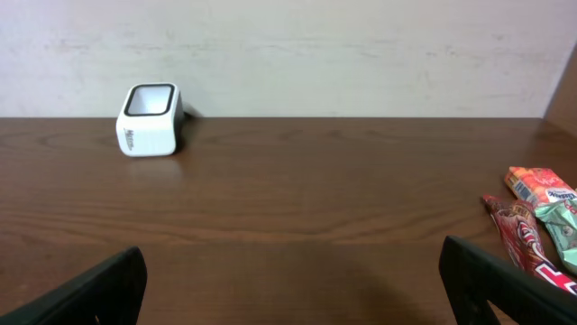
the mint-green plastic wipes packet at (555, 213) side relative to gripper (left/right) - Right.
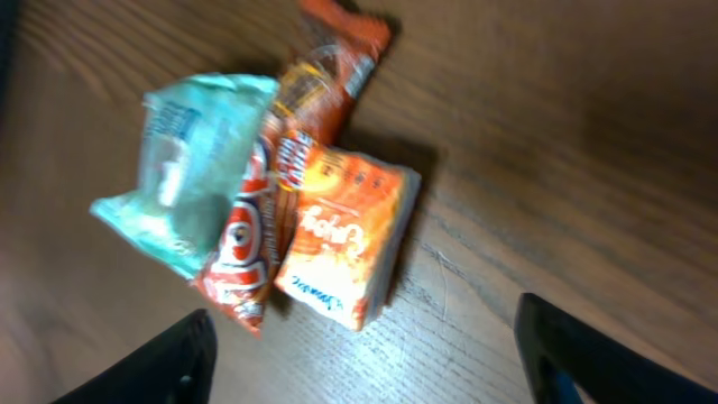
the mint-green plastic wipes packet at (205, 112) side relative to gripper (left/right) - Left.
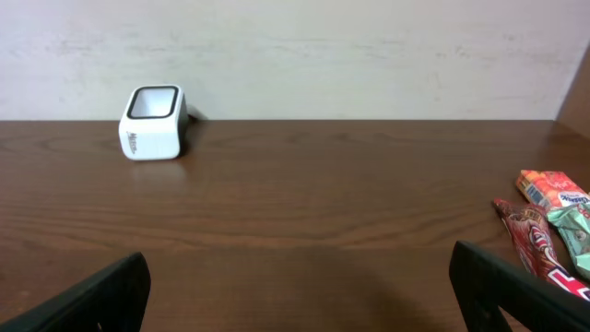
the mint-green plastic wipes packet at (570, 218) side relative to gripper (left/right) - Right.
